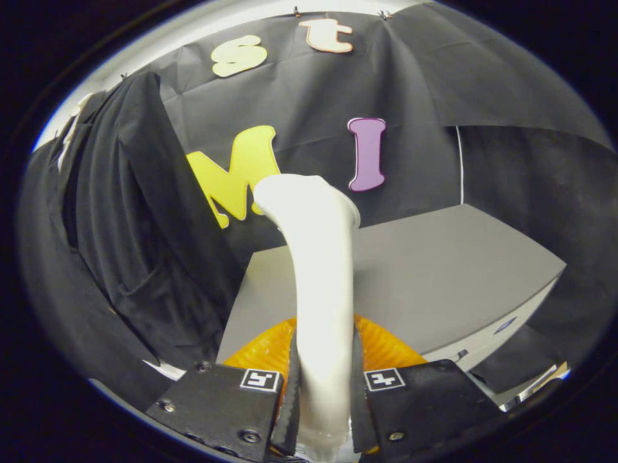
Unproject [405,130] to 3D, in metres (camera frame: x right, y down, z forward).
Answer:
(0.329, -0.414, 0.592)

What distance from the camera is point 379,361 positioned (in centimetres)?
7.7

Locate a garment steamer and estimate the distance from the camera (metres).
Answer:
(318, 270), 0.128 metres

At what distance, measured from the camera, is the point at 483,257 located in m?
0.24

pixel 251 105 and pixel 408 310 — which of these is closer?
pixel 408 310

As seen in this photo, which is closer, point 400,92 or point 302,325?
point 302,325

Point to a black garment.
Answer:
(129,238)

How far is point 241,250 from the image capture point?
686mm

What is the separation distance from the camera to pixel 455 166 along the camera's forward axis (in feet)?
1.98

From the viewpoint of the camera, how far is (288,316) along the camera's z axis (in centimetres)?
24.8

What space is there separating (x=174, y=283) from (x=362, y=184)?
0.66m

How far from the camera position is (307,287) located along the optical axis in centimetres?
12.4

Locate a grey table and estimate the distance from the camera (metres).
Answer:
[444, 276], 0.239 metres

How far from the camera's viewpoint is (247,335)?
0.23 m

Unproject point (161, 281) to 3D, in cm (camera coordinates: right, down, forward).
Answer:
(-18.1, 6.7, 19.6)

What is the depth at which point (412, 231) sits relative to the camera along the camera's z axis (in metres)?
0.39

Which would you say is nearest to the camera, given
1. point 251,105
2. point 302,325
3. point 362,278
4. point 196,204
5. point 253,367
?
point 253,367

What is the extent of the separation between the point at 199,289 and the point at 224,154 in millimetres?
490

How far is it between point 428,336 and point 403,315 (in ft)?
0.15

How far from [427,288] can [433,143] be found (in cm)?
64.4
